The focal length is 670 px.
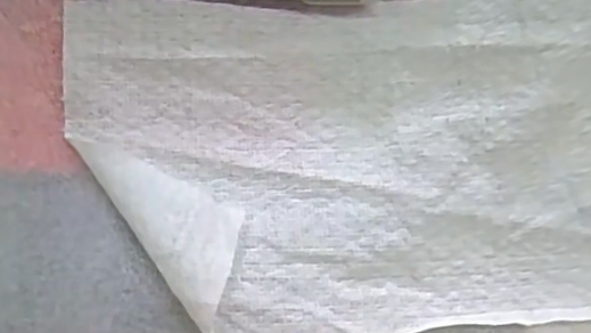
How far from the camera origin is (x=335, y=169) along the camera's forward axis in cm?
17.6

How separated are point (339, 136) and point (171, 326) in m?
0.066

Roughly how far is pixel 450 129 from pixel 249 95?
0.054 meters

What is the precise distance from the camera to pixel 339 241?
17.1cm

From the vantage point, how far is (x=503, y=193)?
0.609ft

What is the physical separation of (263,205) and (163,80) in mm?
43

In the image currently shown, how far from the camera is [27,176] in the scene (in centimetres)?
16.7

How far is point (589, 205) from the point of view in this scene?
0.191 meters

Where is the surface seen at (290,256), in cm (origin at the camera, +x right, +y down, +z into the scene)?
(-0.1, 2.2, 16.8)

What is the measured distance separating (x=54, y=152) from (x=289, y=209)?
6.3cm

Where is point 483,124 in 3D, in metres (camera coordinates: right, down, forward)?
(0.050, -0.011, 0.183)

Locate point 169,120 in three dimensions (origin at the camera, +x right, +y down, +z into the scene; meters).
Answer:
(-0.033, -0.012, 0.175)

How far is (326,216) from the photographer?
6.78 inches

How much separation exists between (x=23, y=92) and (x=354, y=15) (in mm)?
91

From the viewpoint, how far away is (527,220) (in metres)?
0.187

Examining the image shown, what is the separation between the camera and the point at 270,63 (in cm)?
17.7

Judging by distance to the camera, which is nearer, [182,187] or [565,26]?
[182,187]

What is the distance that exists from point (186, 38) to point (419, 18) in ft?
0.207

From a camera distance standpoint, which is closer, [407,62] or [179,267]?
[179,267]

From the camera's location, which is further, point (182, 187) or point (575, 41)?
point (575, 41)

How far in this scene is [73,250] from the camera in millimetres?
158
